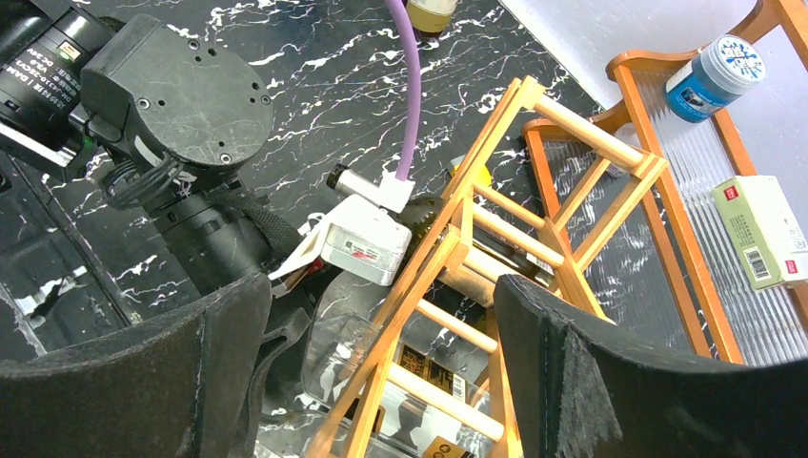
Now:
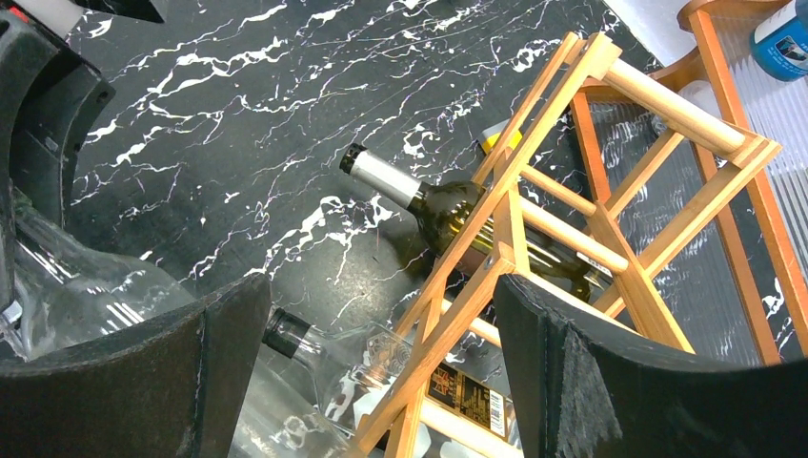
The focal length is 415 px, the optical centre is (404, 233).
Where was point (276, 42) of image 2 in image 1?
[274, 83]
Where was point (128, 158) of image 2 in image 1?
hidden
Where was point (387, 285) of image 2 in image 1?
[365, 291]
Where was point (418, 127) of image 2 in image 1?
[395, 156]
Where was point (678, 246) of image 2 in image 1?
[601, 243]
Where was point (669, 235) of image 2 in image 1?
[594, 234]
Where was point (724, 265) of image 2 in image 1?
[664, 281]
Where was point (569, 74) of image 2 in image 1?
[507, 106]
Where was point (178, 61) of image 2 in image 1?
hidden
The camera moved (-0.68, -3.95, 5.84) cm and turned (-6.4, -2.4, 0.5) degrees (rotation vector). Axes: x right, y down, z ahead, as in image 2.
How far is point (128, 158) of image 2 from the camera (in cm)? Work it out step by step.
Match in image 1: hidden, so can't triangulate
Depth ≈ 39.6 cm
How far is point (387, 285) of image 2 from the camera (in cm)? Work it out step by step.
Match in image 1: (365, 291)
Lens distortion: small
Without the rotation = (365, 291) rotated by (6.4, 2.4, -0.5) degrees = (383, 244)
Disparity in y = 244 - 285 = -41 px
Pixels from centre = 244 - 233 = 11 px
Depth = (focal length × move down - pixels from centre × move ahead) / disparity = (415 × (-3.95) - 11 × 5.84) / (-41) = (-1639.25 - 64.24) / (-41) = -1703.49 / (-41) = 41.5 cm
